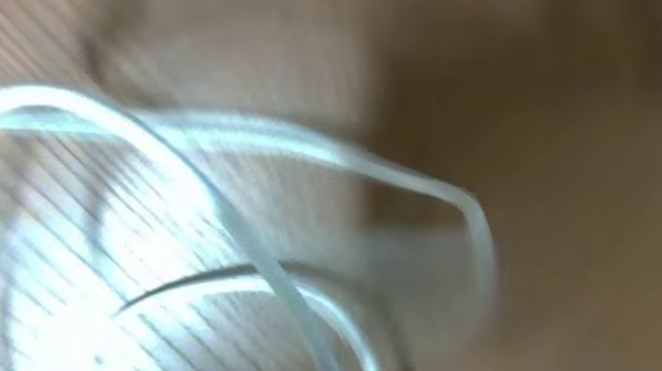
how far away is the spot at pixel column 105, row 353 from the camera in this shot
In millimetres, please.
149 millimetres
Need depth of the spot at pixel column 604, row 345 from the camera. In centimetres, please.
14.5 centimetres
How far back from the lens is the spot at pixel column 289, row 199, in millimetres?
140 millimetres
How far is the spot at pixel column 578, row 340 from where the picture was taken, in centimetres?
14.5 centimetres
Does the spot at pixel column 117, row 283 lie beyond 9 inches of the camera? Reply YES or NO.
NO
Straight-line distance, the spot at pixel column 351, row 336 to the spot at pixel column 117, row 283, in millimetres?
58 millimetres
